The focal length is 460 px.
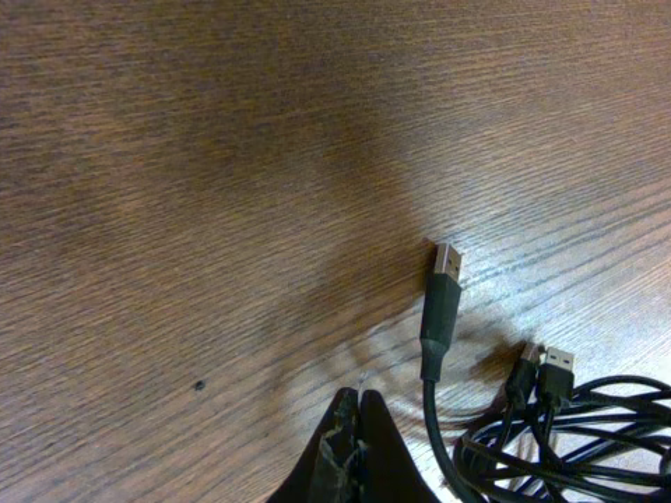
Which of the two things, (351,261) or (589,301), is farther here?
(589,301)

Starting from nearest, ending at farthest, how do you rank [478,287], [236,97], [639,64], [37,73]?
[37,73] → [236,97] → [478,287] → [639,64]

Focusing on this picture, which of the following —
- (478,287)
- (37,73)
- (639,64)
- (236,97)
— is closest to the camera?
(37,73)

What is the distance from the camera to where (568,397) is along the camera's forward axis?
0.617 ft

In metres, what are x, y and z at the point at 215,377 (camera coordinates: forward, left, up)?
(0.140, 0.036, -0.038)

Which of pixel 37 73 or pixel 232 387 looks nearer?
pixel 37 73

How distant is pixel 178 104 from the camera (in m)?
0.122

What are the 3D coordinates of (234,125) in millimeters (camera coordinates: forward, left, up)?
(130, 28, 36)

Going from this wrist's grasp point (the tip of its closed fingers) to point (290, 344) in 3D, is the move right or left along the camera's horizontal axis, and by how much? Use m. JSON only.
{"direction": "left", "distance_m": 0.021}

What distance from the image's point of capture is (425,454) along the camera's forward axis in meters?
0.187

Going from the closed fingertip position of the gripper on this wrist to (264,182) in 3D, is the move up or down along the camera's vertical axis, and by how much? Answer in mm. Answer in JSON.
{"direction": "up", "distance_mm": 54}

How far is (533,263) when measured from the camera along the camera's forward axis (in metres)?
0.196

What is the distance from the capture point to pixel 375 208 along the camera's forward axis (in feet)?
0.509

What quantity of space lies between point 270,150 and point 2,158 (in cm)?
6.4

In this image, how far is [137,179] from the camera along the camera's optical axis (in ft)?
0.398

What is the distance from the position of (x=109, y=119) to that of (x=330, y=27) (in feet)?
0.223

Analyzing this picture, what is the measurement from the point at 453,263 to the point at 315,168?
0.066 m

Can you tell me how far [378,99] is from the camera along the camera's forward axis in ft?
0.486

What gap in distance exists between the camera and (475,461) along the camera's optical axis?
0.590 feet

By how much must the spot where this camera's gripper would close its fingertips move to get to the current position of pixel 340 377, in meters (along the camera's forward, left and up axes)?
(0.065, 0.004, -0.011)

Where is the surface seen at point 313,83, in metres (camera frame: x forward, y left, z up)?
(0.138, 0.006, 0.051)

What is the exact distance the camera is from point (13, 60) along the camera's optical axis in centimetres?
10.6

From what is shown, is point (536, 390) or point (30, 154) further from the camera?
point (536, 390)

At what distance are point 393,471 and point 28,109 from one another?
11.1cm

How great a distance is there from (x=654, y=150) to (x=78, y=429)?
276mm

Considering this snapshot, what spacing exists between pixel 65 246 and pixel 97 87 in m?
0.040

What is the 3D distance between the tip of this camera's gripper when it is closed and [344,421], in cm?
1.9
